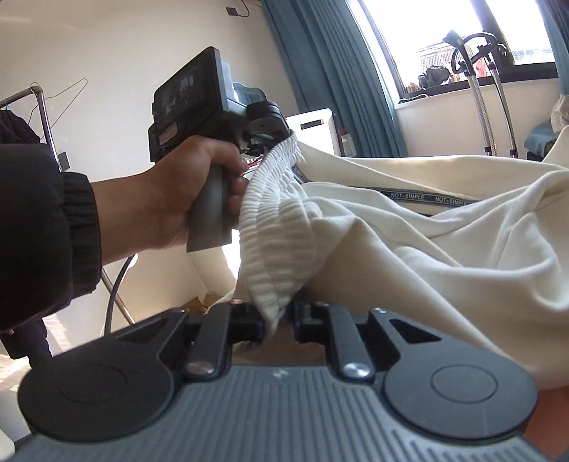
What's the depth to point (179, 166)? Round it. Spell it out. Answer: Eighteen centimetres
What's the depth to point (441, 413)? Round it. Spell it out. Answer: Four centimetres
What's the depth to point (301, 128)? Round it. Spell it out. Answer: One hundred fifteen centimetres
